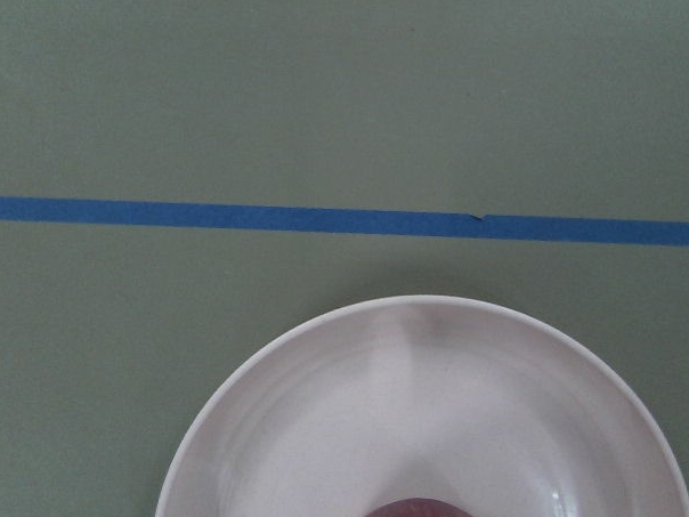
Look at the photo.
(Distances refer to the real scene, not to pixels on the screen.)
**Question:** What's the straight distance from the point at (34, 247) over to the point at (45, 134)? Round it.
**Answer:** 0.05 m

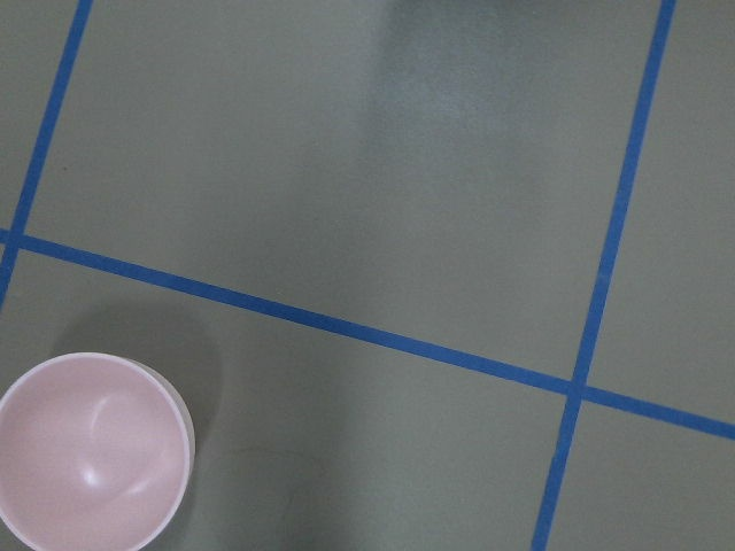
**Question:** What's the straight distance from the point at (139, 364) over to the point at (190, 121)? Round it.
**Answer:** 0.17 m

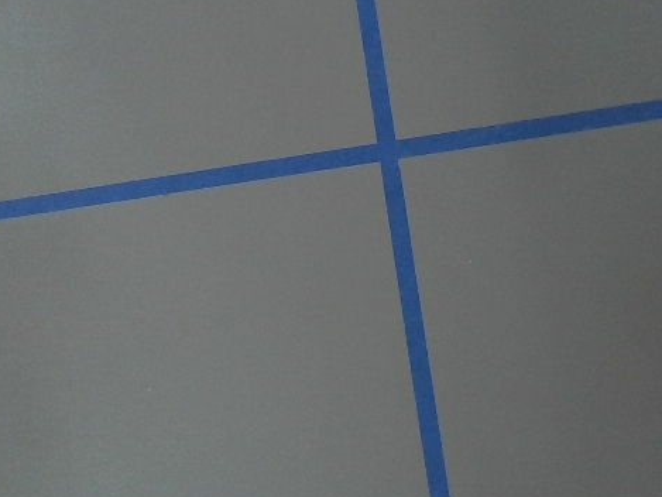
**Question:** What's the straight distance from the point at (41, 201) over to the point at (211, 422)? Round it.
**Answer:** 0.15 m

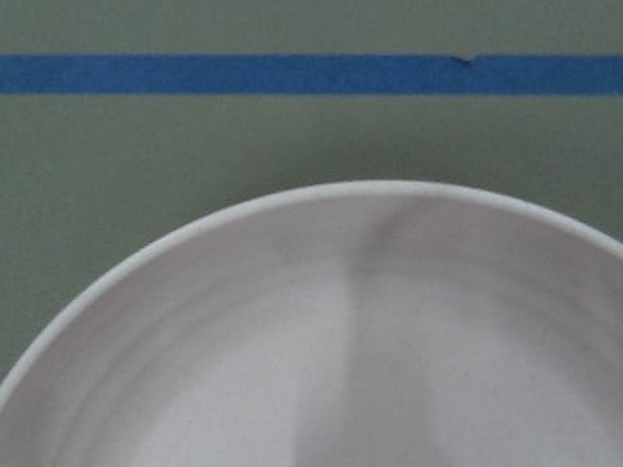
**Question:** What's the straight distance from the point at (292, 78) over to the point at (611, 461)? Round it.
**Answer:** 0.12 m

